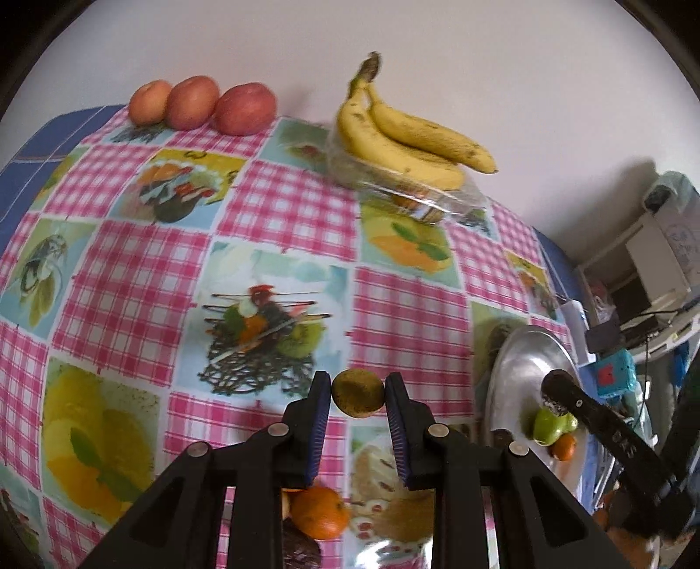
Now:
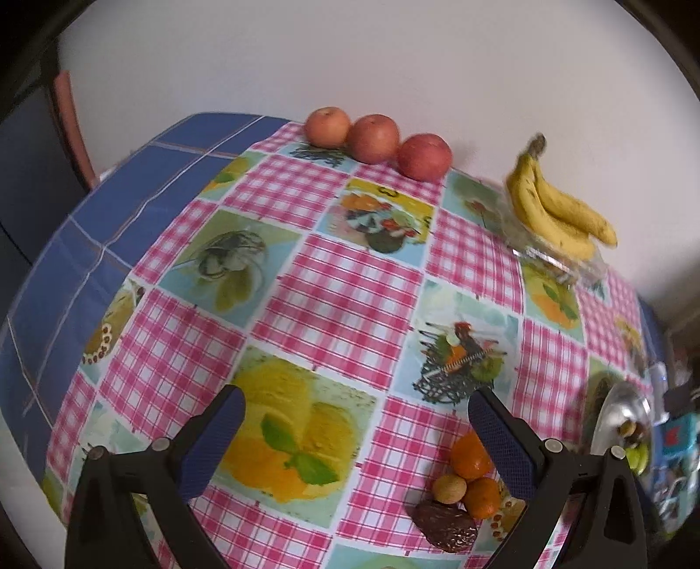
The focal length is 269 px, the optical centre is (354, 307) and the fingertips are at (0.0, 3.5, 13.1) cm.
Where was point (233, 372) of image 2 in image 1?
[44, 388]
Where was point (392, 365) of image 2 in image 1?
[173, 354]
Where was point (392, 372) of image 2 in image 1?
[173, 362]
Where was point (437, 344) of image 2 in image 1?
[226, 319]
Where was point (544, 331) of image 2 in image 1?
[392, 279]
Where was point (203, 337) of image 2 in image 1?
[23, 357]
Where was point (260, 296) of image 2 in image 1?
[59, 302]
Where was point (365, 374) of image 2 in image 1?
[145, 369]
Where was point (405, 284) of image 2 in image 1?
[189, 252]
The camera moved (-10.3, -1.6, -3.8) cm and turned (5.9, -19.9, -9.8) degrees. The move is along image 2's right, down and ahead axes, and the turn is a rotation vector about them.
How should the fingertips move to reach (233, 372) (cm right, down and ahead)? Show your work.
Same point in image 1: (44, 388)
Lens distortion: too large to triangulate
Depth by eye ~ 19.7 cm
Right of the camera ~ -9.8 cm
Down from the camera ~ 5.2 cm
From the fingertips = (right, down, depth) - fingertips = (-9.8, 5.2, 19.7) - (0.0, 3.5, 13.1) = (-9.8, 1.7, 6.6) cm
Between the fingers? no
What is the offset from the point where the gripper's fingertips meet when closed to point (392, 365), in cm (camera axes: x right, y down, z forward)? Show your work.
Same point in image 1: (173, 354)
Lens distortion: too large to triangulate
Depth by eye ~ 22.0 cm
Right of the camera ~ 3.2 cm
Down from the camera ~ 4.9 cm
From the fingertips = (right, down, depth) - fingertips = (3.2, 4.9, 22.0) - (0.0, 3.5, 13.1) = (3.2, 1.4, 8.9) cm
Between the fingers? no
